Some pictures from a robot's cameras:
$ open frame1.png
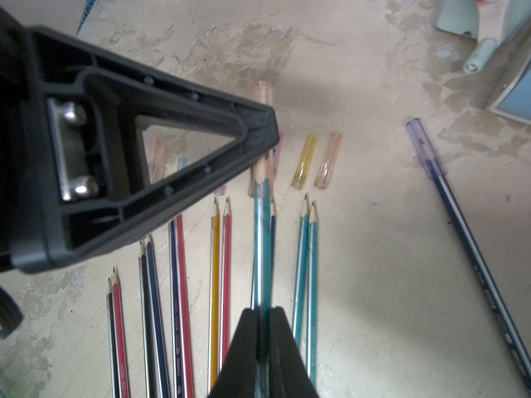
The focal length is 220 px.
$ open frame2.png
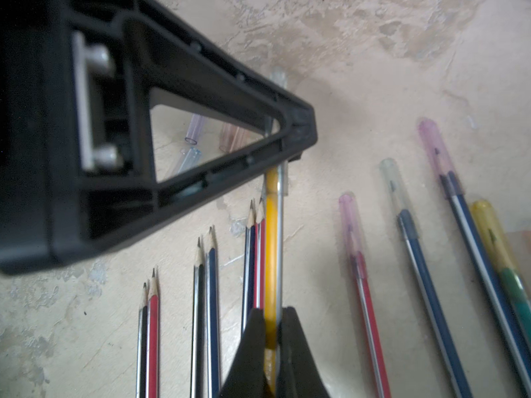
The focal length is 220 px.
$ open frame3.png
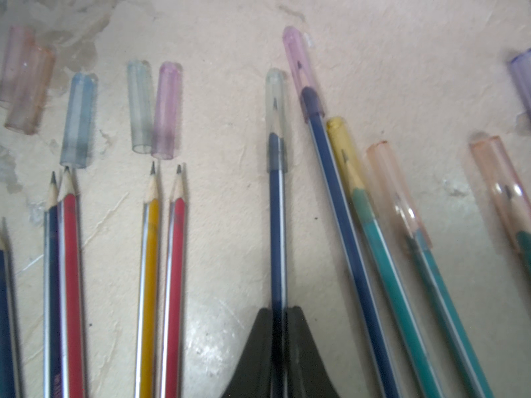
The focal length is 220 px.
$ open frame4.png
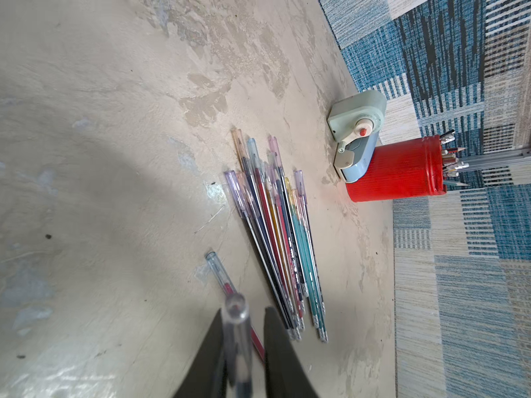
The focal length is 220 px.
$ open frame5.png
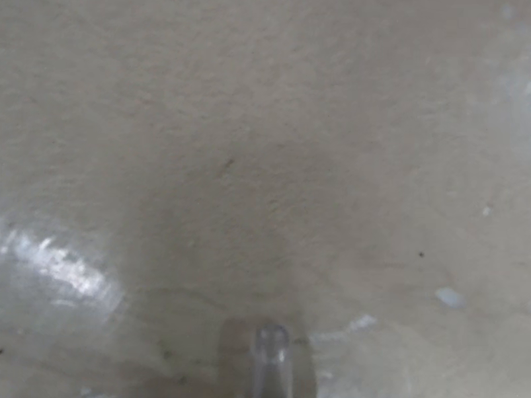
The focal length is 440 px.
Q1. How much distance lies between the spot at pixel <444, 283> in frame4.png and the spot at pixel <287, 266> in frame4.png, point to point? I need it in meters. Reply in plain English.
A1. The distance from the spot at pixel <444, 283> in frame4.png to the spot at pixel <287, 266> in frame4.png is 0.694 m.

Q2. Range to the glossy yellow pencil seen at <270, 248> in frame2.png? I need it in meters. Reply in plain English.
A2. From where the picture was taken, the glossy yellow pencil seen at <270, 248> in frame2.png is about 0.090 m away.

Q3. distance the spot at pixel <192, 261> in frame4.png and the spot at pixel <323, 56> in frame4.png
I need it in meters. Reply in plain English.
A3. The Euclidean distance from the spot at pixel <192, 261> in frame4.png to the spot at pixel <323, 56> in frame4.png measures 0.442 m.

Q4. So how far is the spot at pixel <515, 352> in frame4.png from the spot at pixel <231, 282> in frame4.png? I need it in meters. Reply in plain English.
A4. From the spot at pixel <515, 352> in frame4.png to the spot at pixel <231, 282> in frame4.png it is 0.793 m.

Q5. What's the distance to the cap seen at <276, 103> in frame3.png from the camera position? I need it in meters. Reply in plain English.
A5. The cap seen at <276, 103> in frame3.png sits 0.115 m from the camera.

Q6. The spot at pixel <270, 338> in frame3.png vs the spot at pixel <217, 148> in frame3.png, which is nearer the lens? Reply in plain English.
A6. In the depth comparison of the spot at pixel <270, 338> in frame3.png and the spot at pixel <217, 148> in frame3.png, the closer one is the spot at pixel <270, 338> in frame3.png.

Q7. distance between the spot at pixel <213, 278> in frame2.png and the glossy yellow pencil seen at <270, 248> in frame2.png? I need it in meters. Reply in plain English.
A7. distance from the spot at pixel <213, 278> in frame2.png to the glossy yellow pencil seen at <270, 248> in frame2.png is roughly 0.086 m

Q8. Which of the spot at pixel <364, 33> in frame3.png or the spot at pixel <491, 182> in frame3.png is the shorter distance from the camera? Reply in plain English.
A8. Looking at the spot at pixel <364, 33> in frame3.png and the spot at pixel <491, 182> in frame3.png, what sits nearer the lens is the spot at pixel <491, 182> in frame3.png.

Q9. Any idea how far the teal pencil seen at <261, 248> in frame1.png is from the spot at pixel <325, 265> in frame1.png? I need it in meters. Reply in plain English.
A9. Between the teal pencil seen at <261, 248> in frame1.png and the spot at pixel <325, 265> in frame1.png, the distance is 0.100 m.

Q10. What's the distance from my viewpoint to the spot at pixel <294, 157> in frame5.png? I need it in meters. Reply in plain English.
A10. The spot at pixel <294, 157> in frame5.png lies at roughly 0.082 m from the camera.

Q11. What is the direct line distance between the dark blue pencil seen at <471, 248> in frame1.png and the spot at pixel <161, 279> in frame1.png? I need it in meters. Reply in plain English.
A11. The real-world distance between the dark blue pencil seen at <471, 248> in frame1.png and the spot at pixel <161, 279> in frame1.png is approximately 0.260 m.

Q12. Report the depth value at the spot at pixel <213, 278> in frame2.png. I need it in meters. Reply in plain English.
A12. As far as I can tell, the spot at pixel <213, 278> in frame2.png is 0.159 m from the camera.

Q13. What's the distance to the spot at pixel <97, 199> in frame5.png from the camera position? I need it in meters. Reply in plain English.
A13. In camera coordinates, the spot at pixel <97, 199> in frame5.png has a depth of 0.081 m.

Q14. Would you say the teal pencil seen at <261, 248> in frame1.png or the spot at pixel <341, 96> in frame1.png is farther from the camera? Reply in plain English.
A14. Of the pair the teal pencil seen at <261, 248> in frame1.png and the spot at pixel <341, 96> in frame1.png, the one farther out is the spot at pixel <341, 96> in frame1.png.

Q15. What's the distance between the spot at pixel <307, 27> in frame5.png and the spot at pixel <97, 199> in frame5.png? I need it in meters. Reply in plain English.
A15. The spot at pixel <307, 27> in frame5.png and the spot at pixel <97, 199> in frame5.png sit about 0.047 m from each other.

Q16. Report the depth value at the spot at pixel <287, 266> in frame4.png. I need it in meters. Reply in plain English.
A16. The spot at pixel <287, 266> in frame4.png sits 0.270 m from the camera.

